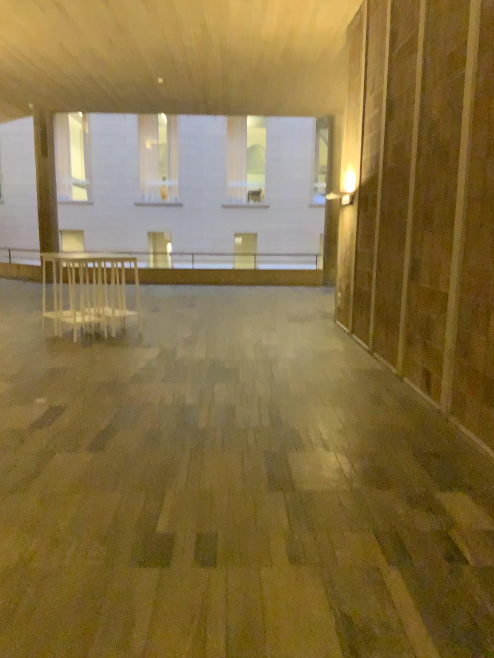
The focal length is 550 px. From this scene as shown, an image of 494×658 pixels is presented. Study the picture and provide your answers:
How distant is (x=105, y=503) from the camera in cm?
318

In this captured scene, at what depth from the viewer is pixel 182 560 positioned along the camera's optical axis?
2.64 metres

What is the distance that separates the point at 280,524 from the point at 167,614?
2.92 feet

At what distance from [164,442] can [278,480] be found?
3.34 feet

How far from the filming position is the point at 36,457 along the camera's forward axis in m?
3.81

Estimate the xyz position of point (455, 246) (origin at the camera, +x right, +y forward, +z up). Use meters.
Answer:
(1.68, 4.41, 0.60)

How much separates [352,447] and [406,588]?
5.36 ft

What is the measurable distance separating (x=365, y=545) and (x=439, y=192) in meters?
3.06

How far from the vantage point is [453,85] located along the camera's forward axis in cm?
434

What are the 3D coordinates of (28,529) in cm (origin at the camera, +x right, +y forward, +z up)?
(-114, 289, -109)

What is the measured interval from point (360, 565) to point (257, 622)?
2.11 ft

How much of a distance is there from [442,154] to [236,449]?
9.57 feet

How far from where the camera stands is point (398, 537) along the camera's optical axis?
288cm

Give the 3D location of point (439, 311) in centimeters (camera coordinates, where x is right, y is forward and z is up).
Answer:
(166, 472, 9)

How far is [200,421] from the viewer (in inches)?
180

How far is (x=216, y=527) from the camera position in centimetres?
295

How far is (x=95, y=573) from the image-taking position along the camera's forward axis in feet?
8.30

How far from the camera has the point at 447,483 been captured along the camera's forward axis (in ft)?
11.5
